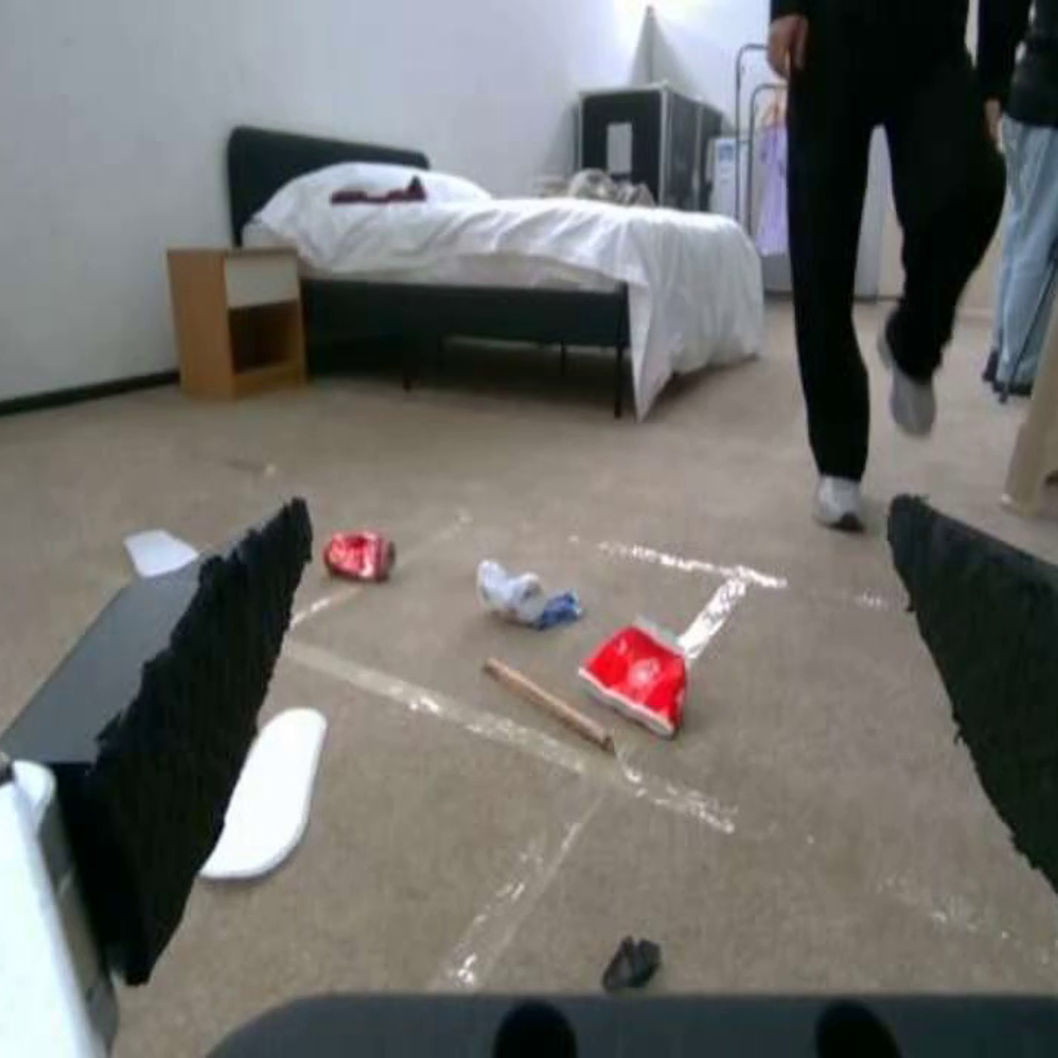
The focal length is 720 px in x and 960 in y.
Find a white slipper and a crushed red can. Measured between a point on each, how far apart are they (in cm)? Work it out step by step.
White slipper: pixel (266, 817), depth ≈ 80.8 cm
Crushed red can: pixel (634, 673), depth ≈ 101.0 cm
Offset in the image plane ≈ 45.1 cm
Depth offset = 101.0 - 80.8 = 20.2 cm
Total distance = sqrt(offset in the image plane^2 + depth offset^2) = sqrt(45.1^2 + 20.2^2) = 49.4 cm
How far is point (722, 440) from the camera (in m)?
2.29
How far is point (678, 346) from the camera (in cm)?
274.8
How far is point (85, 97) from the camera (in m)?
2.72
